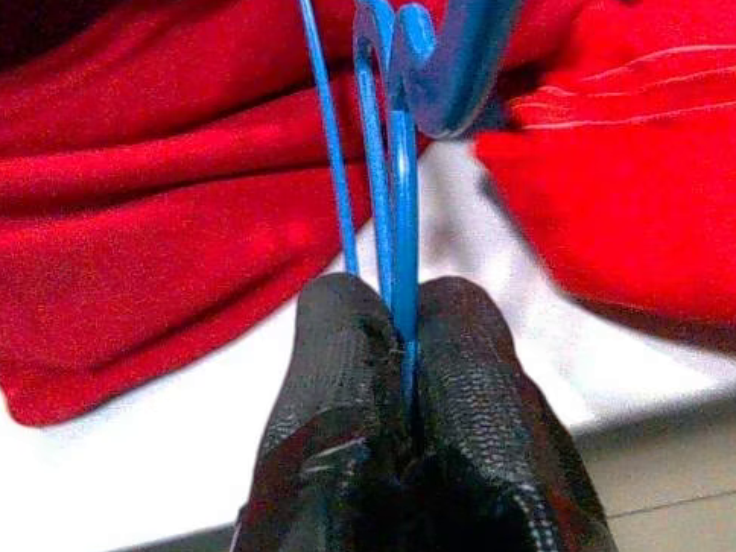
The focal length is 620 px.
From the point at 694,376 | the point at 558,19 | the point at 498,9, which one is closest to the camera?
the point at 498,9

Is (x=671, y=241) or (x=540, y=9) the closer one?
(x=671, y=241)

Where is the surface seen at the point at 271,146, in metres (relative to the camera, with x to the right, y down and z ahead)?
(-0.035, -0.046, 0.217)

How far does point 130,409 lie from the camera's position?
0.216m

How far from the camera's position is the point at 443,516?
0.063 m

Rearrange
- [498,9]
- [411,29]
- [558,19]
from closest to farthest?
[498,9] < [411,29] < [558,19]

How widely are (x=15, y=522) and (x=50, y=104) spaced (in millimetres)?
143

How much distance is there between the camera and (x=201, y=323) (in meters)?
0.223

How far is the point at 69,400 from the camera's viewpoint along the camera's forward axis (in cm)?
22.7

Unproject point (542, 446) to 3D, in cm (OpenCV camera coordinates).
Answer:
(1.7, 1.7, 6.1)

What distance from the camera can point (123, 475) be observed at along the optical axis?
19.7 centimetres

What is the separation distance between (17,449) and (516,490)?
22.6 centimetres

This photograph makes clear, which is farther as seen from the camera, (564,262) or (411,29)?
(564,262)

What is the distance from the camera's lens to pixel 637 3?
0.618ft

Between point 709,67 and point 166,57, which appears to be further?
point 166,57

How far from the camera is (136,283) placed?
8.38 inches

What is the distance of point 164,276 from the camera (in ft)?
0.702

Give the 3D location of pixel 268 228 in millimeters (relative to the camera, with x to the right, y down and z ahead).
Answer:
(-37, -17, 223)

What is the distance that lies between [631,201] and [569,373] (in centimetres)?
4.7

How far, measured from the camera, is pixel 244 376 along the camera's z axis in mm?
205

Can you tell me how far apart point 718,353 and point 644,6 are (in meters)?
0.107

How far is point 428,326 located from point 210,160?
0.151 metres

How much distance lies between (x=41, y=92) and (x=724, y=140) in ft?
0.704
